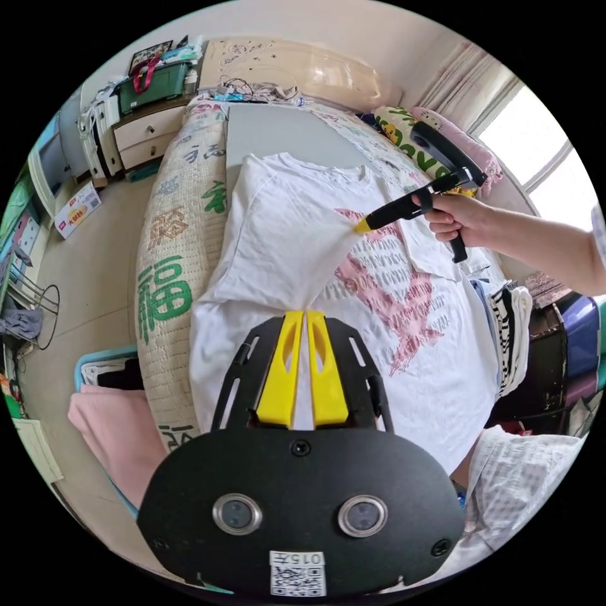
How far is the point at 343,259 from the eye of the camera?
0.278 metres

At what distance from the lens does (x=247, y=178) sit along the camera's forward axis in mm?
285

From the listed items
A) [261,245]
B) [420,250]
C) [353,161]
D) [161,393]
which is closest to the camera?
[161,393]

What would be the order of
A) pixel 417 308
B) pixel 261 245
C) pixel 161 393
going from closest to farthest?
pixel 161 393 → pixel 261 245 → pixel 417 308

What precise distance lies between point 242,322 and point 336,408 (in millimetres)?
166

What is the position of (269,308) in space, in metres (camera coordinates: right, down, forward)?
(-0.045, 0.000, 0.218)

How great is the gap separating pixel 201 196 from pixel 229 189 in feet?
0.190

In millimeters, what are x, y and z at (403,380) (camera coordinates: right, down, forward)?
(151, 110, 235)

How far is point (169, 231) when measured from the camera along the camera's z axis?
23.7 centimetres

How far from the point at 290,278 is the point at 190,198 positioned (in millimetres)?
271

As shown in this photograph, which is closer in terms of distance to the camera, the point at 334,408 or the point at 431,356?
the point at 334,408

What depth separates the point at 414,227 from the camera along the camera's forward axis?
1.288 feet

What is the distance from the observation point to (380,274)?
11.41 inches

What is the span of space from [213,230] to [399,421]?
419 mm

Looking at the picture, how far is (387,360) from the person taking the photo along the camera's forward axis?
0.239 m

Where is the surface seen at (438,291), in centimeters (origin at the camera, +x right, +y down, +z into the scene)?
(29.8, -3.8, 33.1)

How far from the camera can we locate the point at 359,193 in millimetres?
373

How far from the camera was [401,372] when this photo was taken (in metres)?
0.239

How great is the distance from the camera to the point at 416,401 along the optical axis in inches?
9.03

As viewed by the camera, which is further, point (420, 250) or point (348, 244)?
point (420, 250)

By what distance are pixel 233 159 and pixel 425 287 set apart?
0.527 m

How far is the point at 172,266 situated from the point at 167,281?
0.024 metres

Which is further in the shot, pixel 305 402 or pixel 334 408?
pixel 305 402
